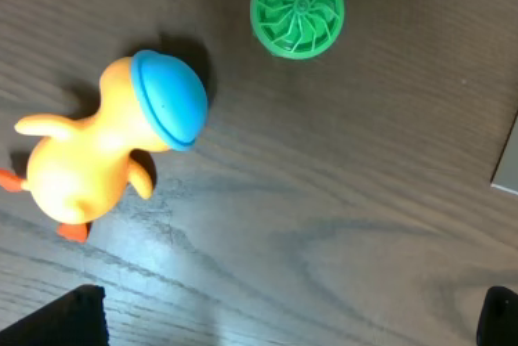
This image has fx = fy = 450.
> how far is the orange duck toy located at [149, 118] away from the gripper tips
14.2 centimeters
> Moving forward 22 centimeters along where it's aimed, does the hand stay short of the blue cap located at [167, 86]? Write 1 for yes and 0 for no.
0
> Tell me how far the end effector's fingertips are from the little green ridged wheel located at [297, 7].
18.1 centimeters
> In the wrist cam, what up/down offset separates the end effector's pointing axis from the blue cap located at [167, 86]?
Up by 0.5 centimeters
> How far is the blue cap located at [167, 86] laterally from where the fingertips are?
Left by 5.6 centimeters
